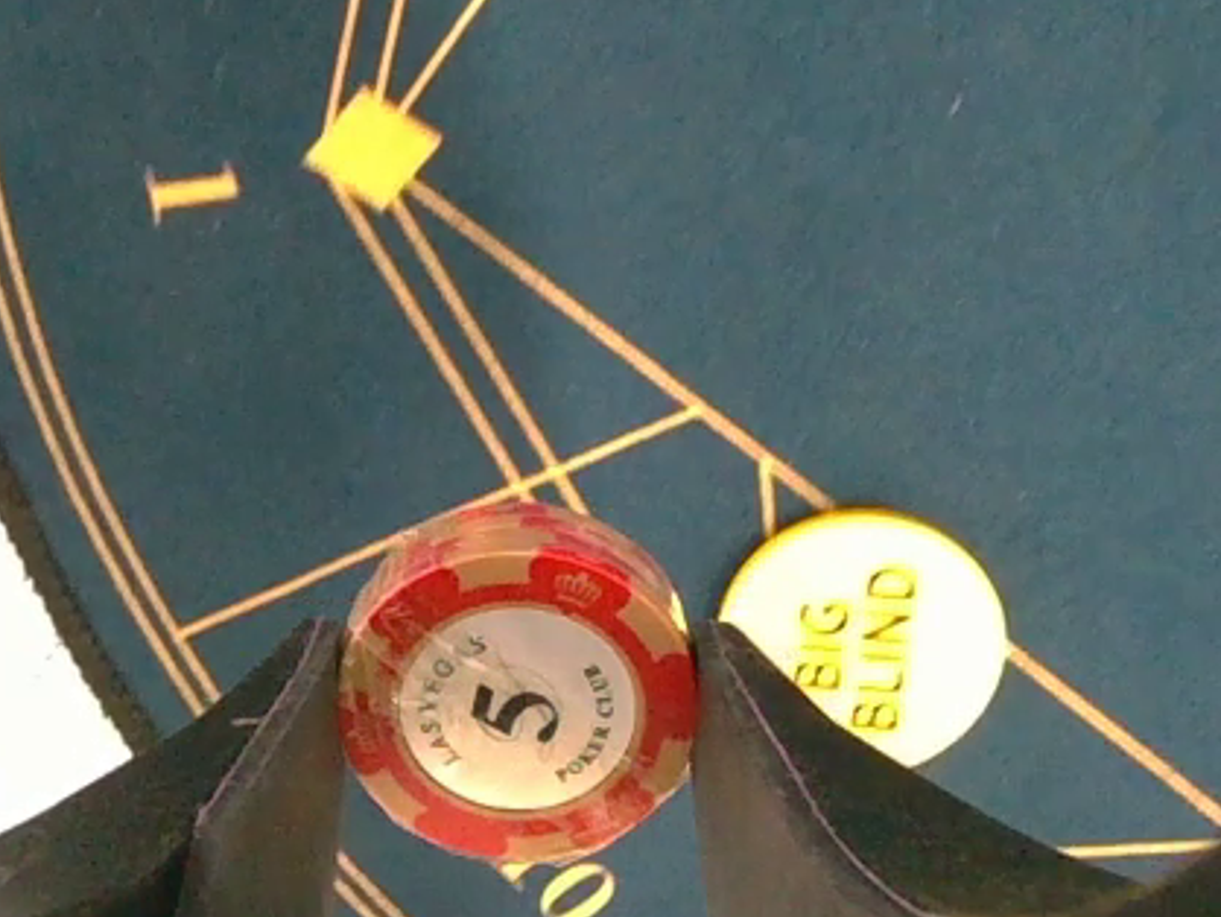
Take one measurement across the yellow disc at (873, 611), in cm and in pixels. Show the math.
Actual span ~ 5.0 cm
Edge pixels: (782, 529), (982, 709)
Apparent span = sqrt((982 - 782)**2 + (709 - 529)**2) = 269 px
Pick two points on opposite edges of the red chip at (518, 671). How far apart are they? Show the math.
Actual span ~ 4.0 cm
Edge pixels: (518, 503), (518, 860)
Apparent span = 860 - 503 = 357 px
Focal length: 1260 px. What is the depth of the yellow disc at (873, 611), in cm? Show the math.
Distance from the camera = focal length * actual span / apparent span = 1260 * 5.0 / 269 = 23.4 cm
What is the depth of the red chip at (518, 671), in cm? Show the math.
Distance from the camera = focal length * actual span / apparent span = 1260 * 4.0 / 357 = 14.1 cm
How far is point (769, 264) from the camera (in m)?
0.209
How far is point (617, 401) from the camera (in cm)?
21.9
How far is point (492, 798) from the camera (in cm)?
14.0
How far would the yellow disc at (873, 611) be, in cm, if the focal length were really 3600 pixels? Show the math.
Distance from the camera = focal length * actual span / apparent span = 3600 * 5.0 / 269 = 66.9 cm
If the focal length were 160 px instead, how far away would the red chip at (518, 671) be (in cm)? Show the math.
Distance from the camera = focal length * actual span / apparent span = 160 * 4.0 / 357 = 1.8 cm
